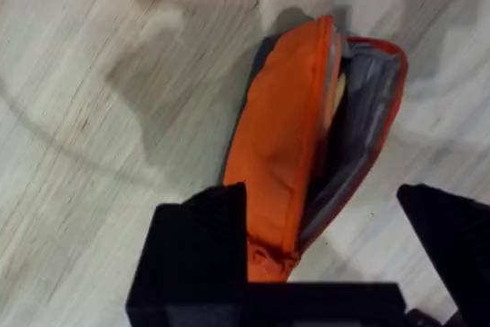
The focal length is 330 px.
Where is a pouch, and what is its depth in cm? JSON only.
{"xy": [306, 146], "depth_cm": 19.9}
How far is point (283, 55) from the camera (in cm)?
21.4
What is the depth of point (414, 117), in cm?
32.2
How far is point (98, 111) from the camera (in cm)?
25.7
